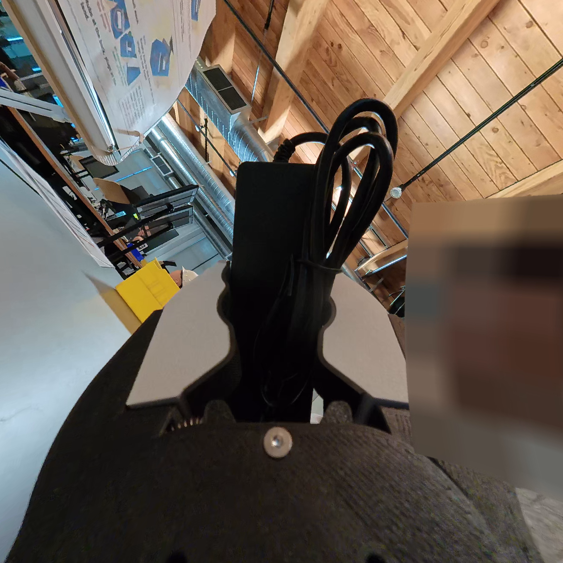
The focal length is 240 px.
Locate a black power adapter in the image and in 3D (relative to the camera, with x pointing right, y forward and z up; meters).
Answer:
(271, 249), at (-0.005, 0.112, 0.015)

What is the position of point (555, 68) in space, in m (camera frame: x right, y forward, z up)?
(1.734, 1.494, 1.350)

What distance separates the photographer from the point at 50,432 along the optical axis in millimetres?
116

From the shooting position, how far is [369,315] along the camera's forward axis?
8.8 cm

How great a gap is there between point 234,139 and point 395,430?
367.4 centimetres

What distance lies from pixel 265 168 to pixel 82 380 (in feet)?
0.638

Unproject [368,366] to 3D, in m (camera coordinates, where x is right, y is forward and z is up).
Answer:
(0.026, 0.070, -0.025)

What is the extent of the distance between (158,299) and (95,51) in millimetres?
397

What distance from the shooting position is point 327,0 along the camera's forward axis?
2229 millimetres

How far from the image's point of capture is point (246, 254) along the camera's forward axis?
115 millimetres

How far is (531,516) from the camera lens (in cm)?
22.2

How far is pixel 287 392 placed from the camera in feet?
0.380

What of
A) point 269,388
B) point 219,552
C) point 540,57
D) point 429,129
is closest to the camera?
point 219,552

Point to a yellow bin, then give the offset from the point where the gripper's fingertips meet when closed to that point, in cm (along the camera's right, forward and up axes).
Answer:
(146, 289), offset (-29.4, 37.3, -2.7)

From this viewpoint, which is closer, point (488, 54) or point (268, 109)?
point (488, 54)

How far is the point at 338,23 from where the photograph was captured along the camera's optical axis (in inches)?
89.56

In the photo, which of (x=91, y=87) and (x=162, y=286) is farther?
(x=162, y=286)

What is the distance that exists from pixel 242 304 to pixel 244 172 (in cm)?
6.2

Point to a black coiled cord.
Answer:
(353,195)

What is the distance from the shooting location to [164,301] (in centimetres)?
52.3
